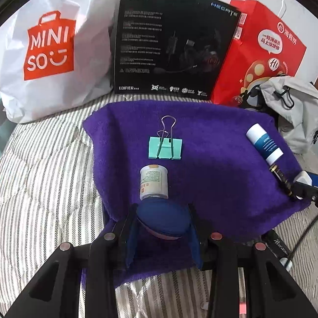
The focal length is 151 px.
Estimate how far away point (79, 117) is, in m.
0.22
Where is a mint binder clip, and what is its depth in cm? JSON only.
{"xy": [164, 148], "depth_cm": 18.9}
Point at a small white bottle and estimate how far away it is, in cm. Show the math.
Pixel: (154, 182)
Endpoints: (140, 182), (167, 182)
Size in the image = 167 - 140 = 27 px
Physical size ≈ 2.7 cm
Depth = focal length * physical size / size in the image = 151 * 2.7 / 27 = 15.1 cm
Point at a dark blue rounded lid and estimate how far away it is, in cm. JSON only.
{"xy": [162, 219], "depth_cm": 9.4}
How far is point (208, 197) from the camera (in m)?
0.17
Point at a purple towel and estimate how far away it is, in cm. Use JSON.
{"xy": [214, 175], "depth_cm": 19.3}
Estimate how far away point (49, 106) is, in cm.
18.6
